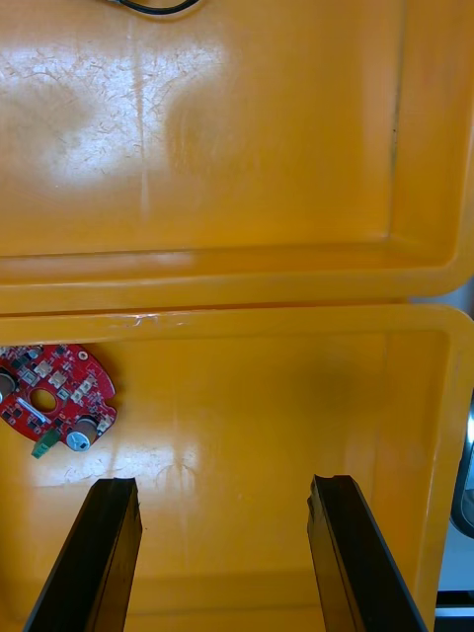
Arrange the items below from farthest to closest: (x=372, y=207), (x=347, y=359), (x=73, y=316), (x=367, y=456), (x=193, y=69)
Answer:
1. (x=367, y=456)
2. (x=347, y=359)
3. (x=372, y=207)
4. (x=193, y=69)
5. (x=73, y=316)

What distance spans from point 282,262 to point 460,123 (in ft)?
0.338

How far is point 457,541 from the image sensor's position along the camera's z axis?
321mm

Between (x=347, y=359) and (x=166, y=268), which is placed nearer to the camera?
(x=166, y=268)

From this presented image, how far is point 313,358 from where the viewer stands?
10.52 inches

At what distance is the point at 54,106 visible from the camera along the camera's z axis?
22.2cm

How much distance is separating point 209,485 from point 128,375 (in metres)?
0.107

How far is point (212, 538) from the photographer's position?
1.010 feet

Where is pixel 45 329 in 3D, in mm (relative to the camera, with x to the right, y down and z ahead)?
(-90, 11, 191)

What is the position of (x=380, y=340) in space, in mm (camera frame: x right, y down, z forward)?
(105, 23, 264)

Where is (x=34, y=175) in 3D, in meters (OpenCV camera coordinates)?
(-0.116, -0.079, 0.231)

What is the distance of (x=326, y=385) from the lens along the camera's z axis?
0.273 m

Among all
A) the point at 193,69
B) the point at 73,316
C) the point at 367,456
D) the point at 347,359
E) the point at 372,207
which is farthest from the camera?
the point at 367,456

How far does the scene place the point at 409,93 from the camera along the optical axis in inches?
8.58

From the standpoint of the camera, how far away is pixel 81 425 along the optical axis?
0.843ft

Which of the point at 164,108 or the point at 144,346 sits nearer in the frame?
the point at 164,108

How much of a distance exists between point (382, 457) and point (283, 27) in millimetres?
288

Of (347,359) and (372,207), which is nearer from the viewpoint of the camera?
(372,207)

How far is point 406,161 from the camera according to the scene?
0.225 metres

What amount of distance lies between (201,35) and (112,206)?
0.358 ft

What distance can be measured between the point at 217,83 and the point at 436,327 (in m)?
0.180

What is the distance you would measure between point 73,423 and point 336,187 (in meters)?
0.233

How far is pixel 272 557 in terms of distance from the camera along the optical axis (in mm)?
315
